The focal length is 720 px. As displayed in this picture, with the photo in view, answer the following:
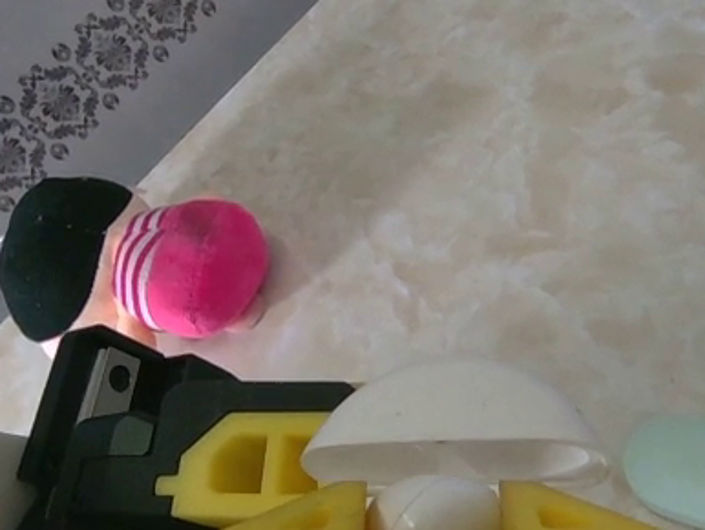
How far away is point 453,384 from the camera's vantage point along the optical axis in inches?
4.20

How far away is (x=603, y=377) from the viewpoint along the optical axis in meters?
0.338

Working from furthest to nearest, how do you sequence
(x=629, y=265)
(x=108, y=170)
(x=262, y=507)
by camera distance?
(x=108, y=170) > (x=629, y=265) > (x=262, y=507)

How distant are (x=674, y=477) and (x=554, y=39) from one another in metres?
0.318

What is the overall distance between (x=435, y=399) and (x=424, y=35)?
491 millimetres

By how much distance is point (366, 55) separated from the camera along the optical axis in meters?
0.574

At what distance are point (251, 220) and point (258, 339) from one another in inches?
2.95

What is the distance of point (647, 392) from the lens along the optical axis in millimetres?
324

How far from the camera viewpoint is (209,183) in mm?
574

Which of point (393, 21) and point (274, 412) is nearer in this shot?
point (274, 412)

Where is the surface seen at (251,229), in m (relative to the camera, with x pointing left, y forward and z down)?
(0.062, 0.459, -0.022)

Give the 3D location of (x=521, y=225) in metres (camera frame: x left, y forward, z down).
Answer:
(-0.098, 0.411, -0.023)

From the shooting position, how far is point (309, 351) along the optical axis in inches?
17.08

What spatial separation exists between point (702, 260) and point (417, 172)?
194 millimetres

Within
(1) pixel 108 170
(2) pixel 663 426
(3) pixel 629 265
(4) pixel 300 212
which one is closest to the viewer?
(2) pixel 663 426

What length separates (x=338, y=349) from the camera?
42.4 centimetres

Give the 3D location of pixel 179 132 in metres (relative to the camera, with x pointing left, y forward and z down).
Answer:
(0.159, 0.684, -0.123)

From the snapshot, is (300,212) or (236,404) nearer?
(236,404)

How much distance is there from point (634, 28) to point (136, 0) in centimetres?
40.3

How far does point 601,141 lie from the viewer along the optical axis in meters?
0.415

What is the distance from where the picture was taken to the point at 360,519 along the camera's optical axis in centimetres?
8.1

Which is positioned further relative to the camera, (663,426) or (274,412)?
(663,426)

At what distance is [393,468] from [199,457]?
0.138 ft
